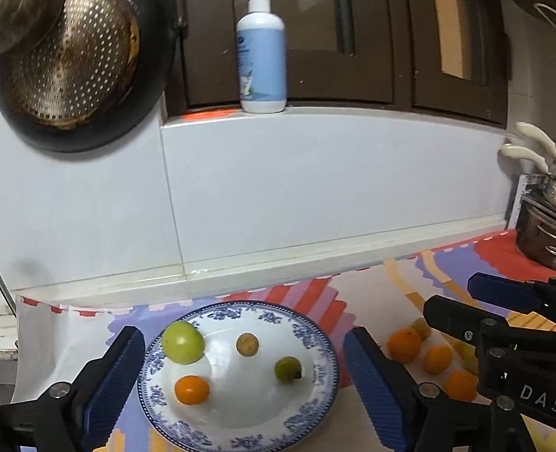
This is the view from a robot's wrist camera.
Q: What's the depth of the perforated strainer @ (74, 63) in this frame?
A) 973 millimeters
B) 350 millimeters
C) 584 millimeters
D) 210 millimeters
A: D
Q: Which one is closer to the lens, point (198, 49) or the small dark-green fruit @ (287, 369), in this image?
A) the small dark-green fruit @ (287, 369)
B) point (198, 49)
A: A
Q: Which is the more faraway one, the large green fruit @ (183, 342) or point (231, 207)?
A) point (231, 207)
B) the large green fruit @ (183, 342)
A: A
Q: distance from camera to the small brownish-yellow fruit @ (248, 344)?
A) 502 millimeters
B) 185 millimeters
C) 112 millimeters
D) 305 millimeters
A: D
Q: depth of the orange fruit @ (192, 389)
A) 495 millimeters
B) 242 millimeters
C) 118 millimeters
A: B
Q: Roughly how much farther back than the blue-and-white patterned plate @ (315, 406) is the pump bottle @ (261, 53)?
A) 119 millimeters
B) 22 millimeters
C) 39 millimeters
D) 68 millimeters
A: D
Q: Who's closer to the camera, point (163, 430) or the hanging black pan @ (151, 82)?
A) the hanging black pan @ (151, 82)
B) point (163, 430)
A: B
